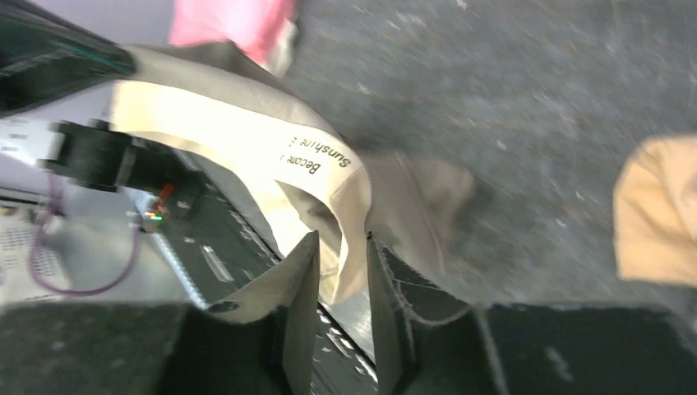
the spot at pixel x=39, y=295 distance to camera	23.5 inches
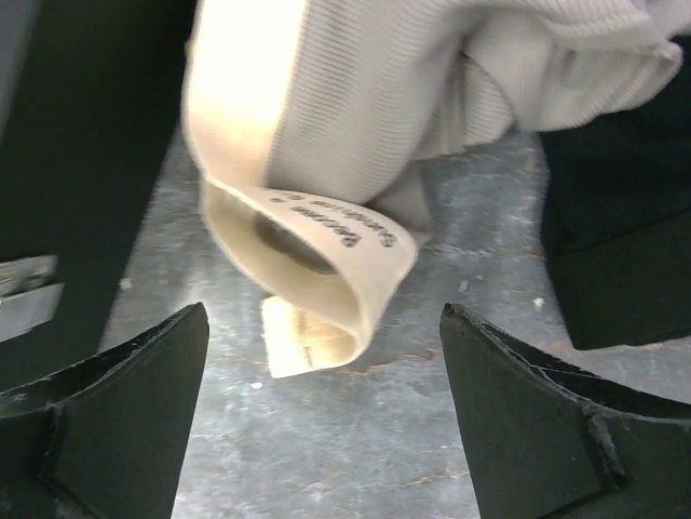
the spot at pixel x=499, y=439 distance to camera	3.9 inches
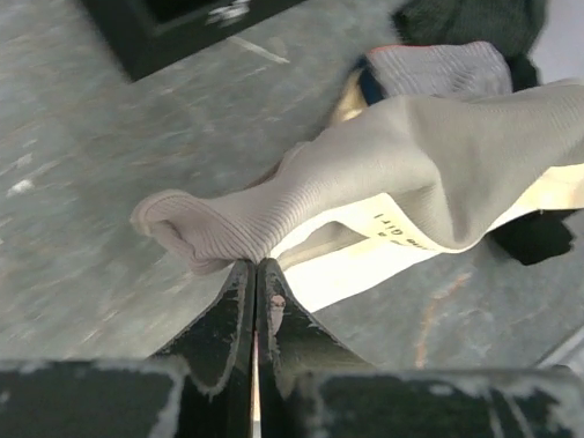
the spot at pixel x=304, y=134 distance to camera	17.3 inches
